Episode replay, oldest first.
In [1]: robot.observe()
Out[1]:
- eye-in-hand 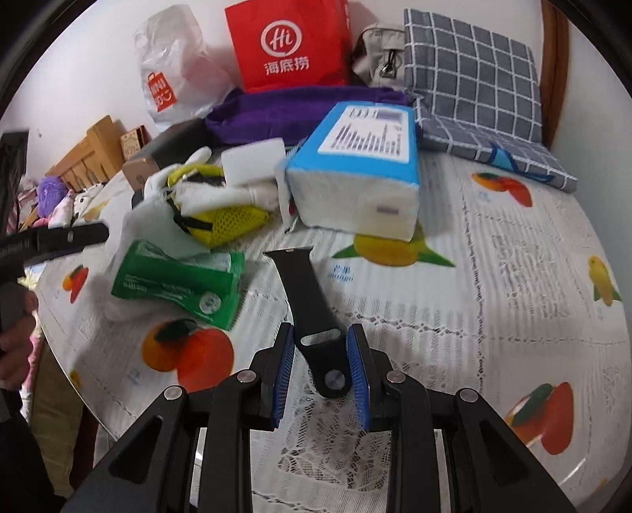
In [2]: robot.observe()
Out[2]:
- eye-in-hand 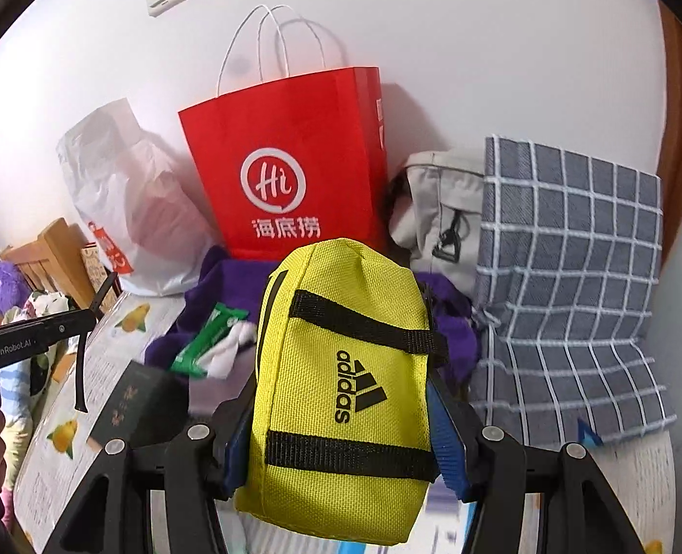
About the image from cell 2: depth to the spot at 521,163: 225mm.
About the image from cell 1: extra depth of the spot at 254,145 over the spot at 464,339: 56mm.
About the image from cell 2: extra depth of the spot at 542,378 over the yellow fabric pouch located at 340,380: 151mm.
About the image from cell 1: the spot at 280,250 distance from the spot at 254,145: 89mm.
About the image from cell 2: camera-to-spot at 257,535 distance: 182mm.
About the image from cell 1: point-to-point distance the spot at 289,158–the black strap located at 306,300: 99mm.
